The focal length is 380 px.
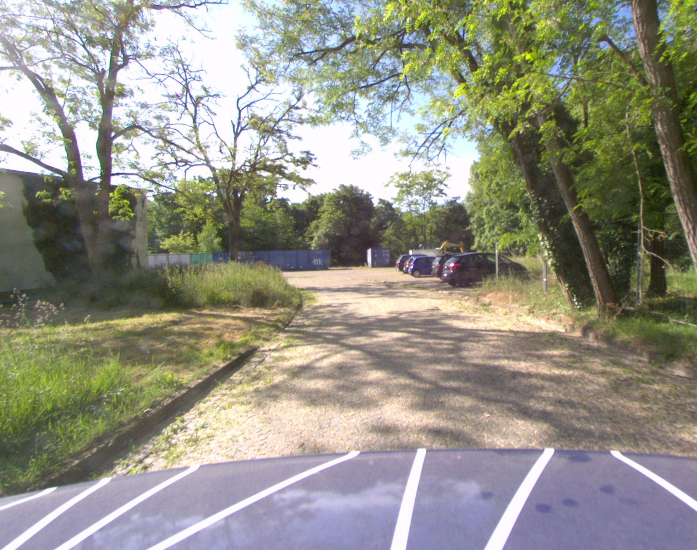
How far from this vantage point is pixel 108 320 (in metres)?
12.2

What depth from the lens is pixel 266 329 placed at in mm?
9909

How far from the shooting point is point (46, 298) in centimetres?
1412

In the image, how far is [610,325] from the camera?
5.80 m

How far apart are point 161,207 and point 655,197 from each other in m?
70.9

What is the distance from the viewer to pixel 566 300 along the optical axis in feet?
23.7

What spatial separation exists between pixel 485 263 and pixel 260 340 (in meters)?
12.4

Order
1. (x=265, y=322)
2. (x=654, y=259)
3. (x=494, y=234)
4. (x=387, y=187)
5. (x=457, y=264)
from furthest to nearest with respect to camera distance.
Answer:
(x=494, y=234) > (x=457, y=264) > (x=387, y=187) > (x=265, y=322) > (x=654, y=259)

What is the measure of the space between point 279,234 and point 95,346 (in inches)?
2767

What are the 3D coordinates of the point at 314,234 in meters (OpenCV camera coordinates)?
(-4.73, -6.85, 65.44)

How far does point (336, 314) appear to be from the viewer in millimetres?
11955

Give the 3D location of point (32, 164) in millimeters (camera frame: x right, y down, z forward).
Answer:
(-9654, -3552, 14136)

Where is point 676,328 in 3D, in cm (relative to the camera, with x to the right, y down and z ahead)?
(550, 92, 539)

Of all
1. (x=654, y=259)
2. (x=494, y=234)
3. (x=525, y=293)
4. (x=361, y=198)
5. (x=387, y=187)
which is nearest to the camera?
(x=654, y=259)

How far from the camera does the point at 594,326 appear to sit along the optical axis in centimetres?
602

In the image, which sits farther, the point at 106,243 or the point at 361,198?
the point at 361,198

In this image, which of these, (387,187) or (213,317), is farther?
(387,187)

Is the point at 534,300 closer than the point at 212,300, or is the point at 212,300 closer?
the point at 534,300

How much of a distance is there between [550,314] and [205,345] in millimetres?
7295

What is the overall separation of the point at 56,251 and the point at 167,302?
270 inches

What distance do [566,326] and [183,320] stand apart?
1012 cm

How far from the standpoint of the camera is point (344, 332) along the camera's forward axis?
895 centimetres

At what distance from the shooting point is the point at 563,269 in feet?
23.7
